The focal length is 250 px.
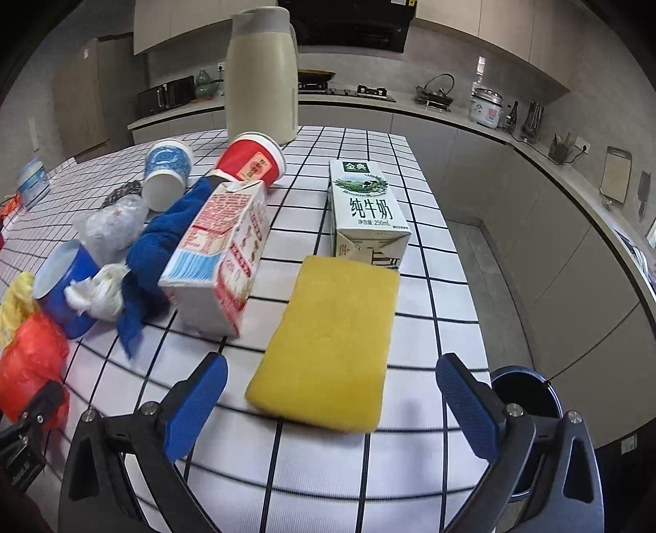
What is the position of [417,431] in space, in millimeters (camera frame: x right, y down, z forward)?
(48, 81, 115)

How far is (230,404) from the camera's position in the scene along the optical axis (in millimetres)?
120

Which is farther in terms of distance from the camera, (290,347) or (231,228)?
(231,228)

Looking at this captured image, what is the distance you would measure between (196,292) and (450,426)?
15.9 centimetres

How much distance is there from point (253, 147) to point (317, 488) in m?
0.282

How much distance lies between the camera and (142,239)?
0.139 meters

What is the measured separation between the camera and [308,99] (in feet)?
4.070

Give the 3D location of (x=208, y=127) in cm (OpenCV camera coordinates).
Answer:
(-86.1, -110.2, 137.6)

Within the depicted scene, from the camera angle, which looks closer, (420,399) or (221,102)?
(420,399)

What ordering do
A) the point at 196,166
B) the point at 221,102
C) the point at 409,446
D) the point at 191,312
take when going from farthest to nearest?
the point at 221,102 → the point at 196,166 → the point at 191,312 → the point at 409,446

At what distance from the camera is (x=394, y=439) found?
0.112 meters

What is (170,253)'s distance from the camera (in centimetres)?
14.7

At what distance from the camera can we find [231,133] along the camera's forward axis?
35.0cm

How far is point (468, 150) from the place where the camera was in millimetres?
1322

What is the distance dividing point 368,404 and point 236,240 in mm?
119

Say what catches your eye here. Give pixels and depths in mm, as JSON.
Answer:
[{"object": "cream jug", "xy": [262, 74], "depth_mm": 272}, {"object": "black trash bin", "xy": [529, 393], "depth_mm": 336}, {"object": "green milk carton", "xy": [366, 209], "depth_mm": 178}, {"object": "yellow sponge", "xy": [332, 340], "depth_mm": 128}, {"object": "red-and-white carton", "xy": [221, 258], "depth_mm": 128}]

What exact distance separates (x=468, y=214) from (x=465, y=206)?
0.082 meters

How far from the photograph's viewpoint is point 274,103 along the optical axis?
314 mm
